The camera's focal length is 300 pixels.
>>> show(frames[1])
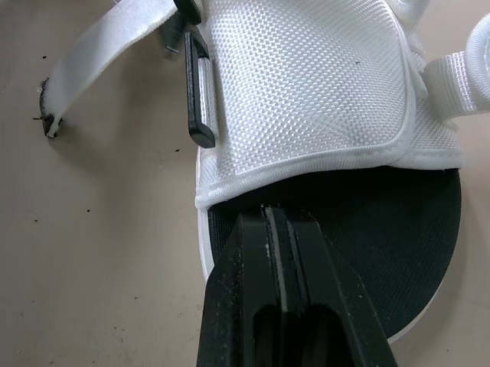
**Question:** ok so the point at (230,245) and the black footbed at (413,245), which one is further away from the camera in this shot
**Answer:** Looks like the black footbed at (413,245).

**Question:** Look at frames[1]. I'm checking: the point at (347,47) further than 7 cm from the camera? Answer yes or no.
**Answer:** Yes

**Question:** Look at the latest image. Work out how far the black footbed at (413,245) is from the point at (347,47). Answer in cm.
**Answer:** It comes to 7.6 cm.

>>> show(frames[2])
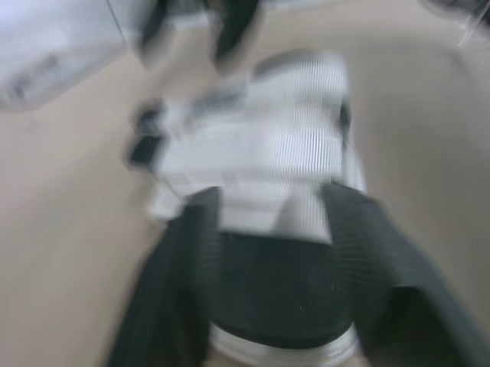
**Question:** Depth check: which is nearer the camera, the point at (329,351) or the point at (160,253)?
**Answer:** Should be the point at (160,253).

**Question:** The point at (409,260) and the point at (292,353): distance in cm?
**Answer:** I'd say 6.7 cm.

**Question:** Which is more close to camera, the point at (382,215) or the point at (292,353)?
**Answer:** The point at (382,215).

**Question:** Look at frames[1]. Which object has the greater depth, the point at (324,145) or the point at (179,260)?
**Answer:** The farther one is the point at (179,260).

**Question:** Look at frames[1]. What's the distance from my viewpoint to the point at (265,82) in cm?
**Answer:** 9.6 cm.

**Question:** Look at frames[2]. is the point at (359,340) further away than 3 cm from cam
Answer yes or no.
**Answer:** Yes

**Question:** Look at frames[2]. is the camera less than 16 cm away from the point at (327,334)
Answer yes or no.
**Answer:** Yes

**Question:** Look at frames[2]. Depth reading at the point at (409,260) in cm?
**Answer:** It's roughly 6.2 cm from the lens.

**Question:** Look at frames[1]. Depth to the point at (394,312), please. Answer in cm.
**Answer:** I'd estimate 10.1 cm.

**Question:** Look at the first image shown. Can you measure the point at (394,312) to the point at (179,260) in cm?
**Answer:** 8.0 cm or so.

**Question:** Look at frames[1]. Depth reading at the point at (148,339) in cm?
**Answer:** Close to 10.5 cm.

